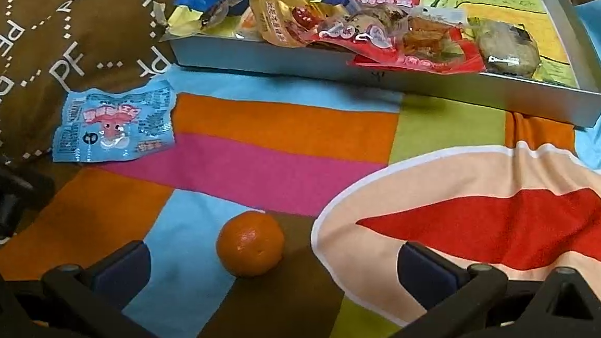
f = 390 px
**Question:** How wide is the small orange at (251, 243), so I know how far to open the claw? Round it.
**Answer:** It's about 4 cm across.

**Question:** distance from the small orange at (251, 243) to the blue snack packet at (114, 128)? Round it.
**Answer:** That's roughly 13 cm.

